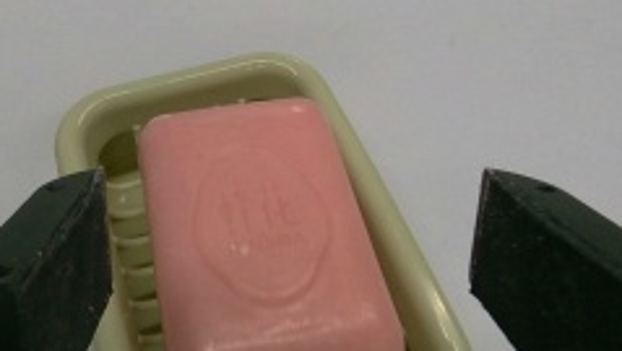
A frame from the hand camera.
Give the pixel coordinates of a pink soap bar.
266,253

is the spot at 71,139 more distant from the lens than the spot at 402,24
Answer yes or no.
No

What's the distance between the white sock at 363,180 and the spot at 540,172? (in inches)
No white sock in this image

